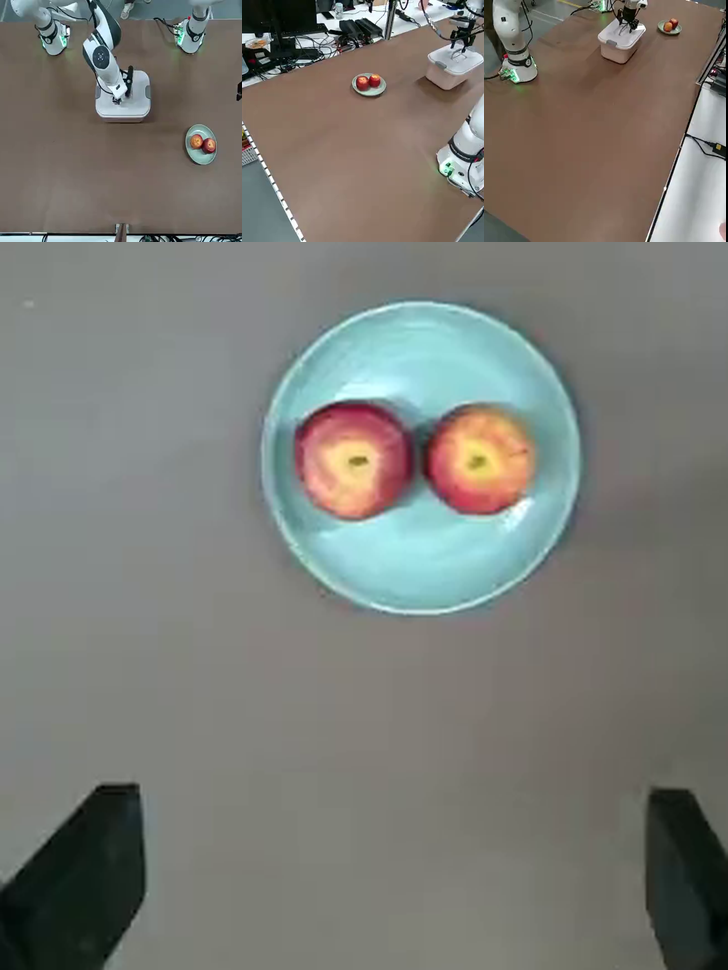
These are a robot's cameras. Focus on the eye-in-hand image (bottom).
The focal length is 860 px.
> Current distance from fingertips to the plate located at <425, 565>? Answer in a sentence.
Distance from the claw tips to the plate located at <425, 565> is estimated at 41.7 cm.
